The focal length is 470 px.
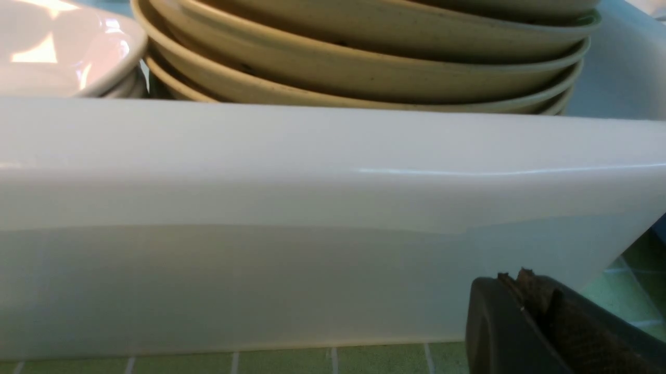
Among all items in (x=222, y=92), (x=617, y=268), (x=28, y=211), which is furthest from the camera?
(x=617, y=268)

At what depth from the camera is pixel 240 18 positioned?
0.552 ft

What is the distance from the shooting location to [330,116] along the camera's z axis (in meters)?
0.146

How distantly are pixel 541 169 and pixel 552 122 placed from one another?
2.7cm

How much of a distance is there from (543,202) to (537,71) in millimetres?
61

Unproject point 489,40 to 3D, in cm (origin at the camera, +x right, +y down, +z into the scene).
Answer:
(5.5, -5.5, 16.9)

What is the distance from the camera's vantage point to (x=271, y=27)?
0.170 meters

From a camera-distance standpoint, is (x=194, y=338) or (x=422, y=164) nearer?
(x=422, y=164)

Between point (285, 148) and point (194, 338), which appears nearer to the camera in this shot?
point (285, 148)

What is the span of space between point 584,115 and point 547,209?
11.1 centimetres

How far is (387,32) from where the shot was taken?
0.527 feet

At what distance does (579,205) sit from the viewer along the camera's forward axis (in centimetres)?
15.7

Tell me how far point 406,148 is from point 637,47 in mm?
146

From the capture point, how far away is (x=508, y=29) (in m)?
0.168

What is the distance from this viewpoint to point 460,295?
19.8cm

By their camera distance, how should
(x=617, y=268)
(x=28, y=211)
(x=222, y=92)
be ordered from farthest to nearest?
(x=617, y=268) → (x=222, y=92) → (x=28, y=211)

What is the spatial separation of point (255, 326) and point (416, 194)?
0.325 feet

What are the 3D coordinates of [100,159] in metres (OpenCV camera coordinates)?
(-0.060, -0.008, 0.120)

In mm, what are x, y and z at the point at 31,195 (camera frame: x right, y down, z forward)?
(-77, 1, 120)

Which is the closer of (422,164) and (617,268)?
(422,164)

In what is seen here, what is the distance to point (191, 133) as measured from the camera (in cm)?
13.1

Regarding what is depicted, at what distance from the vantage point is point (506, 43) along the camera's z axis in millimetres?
172

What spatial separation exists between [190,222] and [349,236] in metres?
0.050
